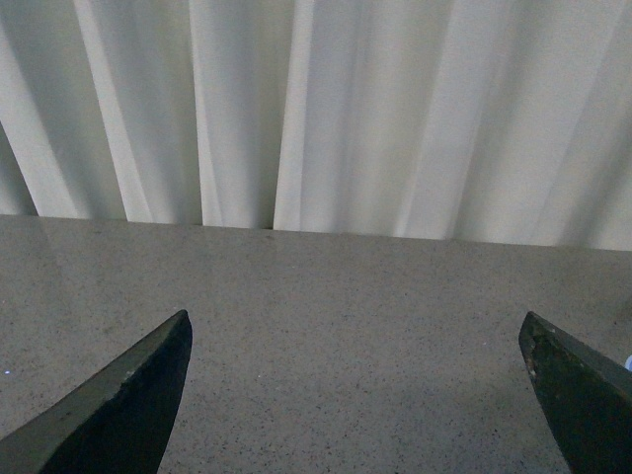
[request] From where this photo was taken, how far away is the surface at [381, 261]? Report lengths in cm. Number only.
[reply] 60
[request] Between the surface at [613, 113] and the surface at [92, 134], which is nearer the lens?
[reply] surface at [613, 113]
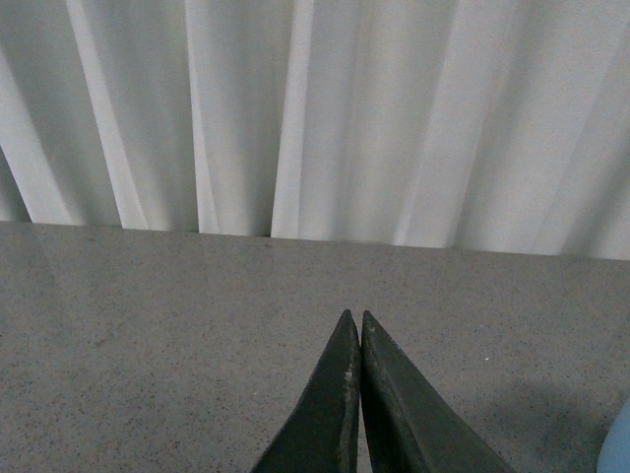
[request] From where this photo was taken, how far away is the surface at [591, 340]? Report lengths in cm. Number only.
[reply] 47
